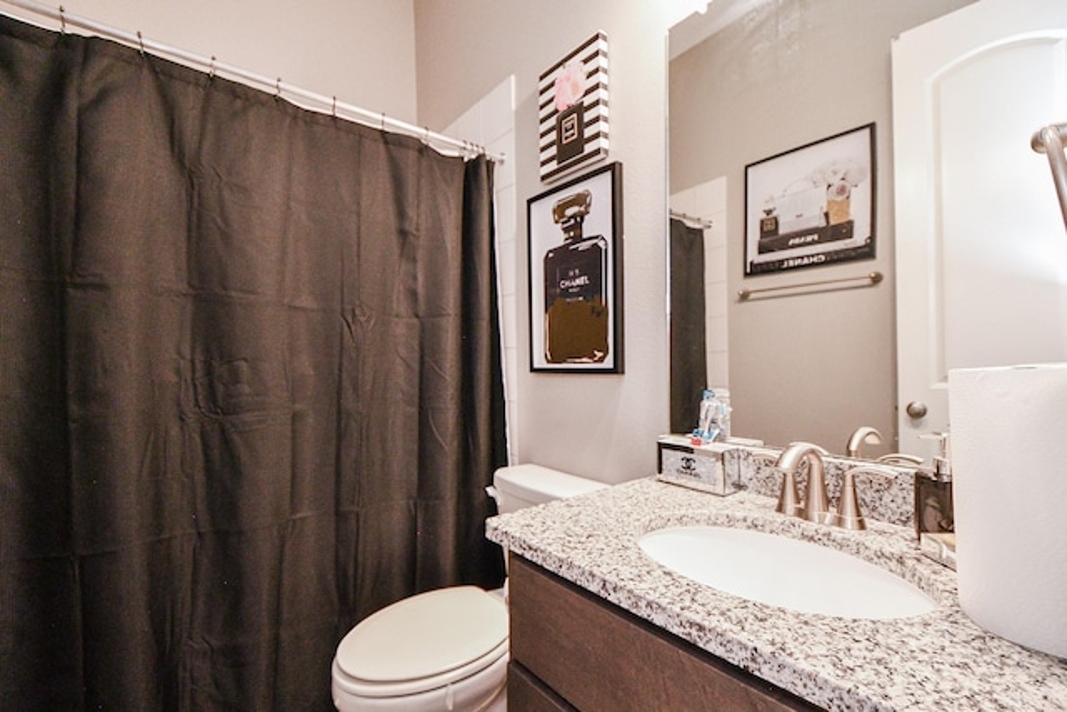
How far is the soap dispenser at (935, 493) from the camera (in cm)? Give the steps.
Edge pixels: (937, 435), (944, 566)
Real span ~ 18.3 cm
Span in the image = sqrt((944 - 937)**2 + (566 - 435)**2) = 131 px
Focal length ~ 460 px
Depth = focal length * real span / span in the image = 460 * 18.3 / 131 = 64.3 cm
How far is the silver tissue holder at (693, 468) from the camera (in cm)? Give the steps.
Edge pixels: (657, 458), (740, 472)
Real span ~ 17.2 cm
Span in the image = sqrt((740 - 657)**2 + (472 - 458)**2) = 84 px
Depth = focal length * real span / span in the image = 460 * 17.2 / 84 = 94.2 cm
